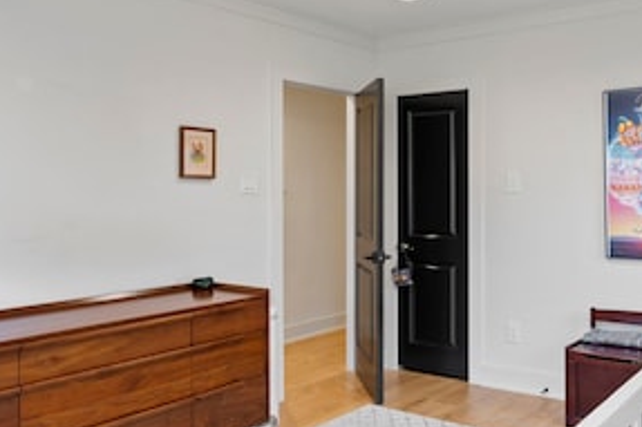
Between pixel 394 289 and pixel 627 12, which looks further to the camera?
pixel 394 289

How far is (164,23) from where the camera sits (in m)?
3.57

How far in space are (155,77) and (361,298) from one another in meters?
1.91

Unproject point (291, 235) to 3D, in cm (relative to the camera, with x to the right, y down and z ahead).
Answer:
(-22, 18, 589)

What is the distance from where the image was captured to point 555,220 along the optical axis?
13.5 ft

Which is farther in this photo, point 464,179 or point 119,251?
point 464,179

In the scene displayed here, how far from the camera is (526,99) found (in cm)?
420

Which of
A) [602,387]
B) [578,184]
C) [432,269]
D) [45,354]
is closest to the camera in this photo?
[45,354]

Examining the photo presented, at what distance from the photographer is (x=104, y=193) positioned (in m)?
3.36

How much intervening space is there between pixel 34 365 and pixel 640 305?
10.1 ft

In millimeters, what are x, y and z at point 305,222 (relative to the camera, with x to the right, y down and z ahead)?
(-112, 69, 6026)

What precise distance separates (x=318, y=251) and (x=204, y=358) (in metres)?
3.05

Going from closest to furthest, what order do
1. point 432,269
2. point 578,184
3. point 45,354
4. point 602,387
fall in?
point 45,354
point 602,387
point 578,184
point 432,269

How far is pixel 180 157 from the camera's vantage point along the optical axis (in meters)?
3.66

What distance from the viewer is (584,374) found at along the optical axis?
336cm

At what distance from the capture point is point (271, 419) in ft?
12.1

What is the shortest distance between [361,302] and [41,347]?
2255mm

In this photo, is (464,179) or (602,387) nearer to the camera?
(602,387)

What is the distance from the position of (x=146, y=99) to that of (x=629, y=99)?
2657 mm

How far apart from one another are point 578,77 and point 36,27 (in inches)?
116

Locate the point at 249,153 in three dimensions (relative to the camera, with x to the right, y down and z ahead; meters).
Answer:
(-0.40, -0.36, 4.02)

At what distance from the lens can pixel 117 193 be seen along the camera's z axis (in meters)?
3.41

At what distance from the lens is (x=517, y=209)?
4.28m
